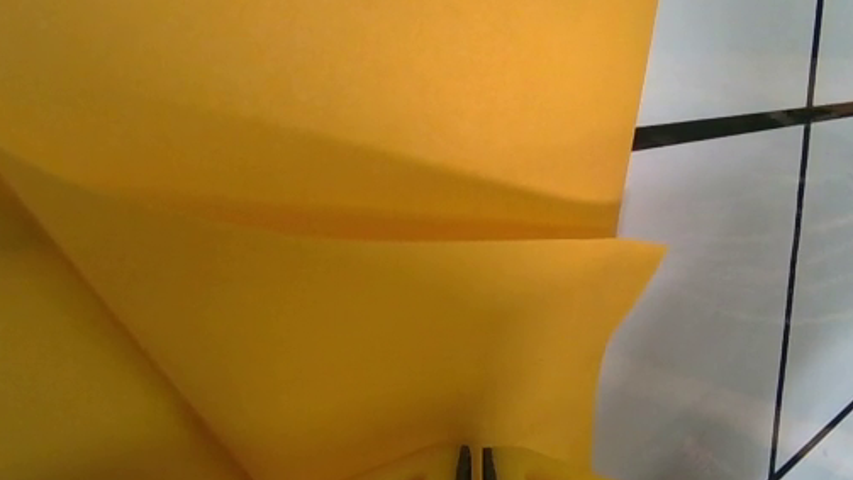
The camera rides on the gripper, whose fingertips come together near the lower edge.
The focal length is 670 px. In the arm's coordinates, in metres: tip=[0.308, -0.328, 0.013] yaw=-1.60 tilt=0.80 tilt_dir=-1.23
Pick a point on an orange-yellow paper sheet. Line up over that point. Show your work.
Orange-yellow paper sheet: pixel (302, 75)
Going straight down, the gripper lands at: (458, 465)
Gap right in the picture ≈ -0.023 m
Gap up in the picture ≈ 0.054 m
Picture right, in the arm's axes = (cos(yaw), sin(yaw)) = (cos(-1.60), sin(-1.60)) = (-0.029, -1.000)
Picture up, in the arm's axes = (-sin(yaw), cos(yaw)) = (1.000, -0.029)
Move = gap right × picture right + gap up × picture up = -0.023 × (-0.029, -1.000) + 0.054 × (1.000, -0.029) = (0.055, 0.021) m
Goal = tip + move = (0.308, -0.328) + (0.055, 0.021) = (0.363, -0.307) m
Distance to move = √(0.055² + 0.021²) = 0.059 m
Lined up before the move (within 0.02 m)? 0.059 ≥ 0.02, so no
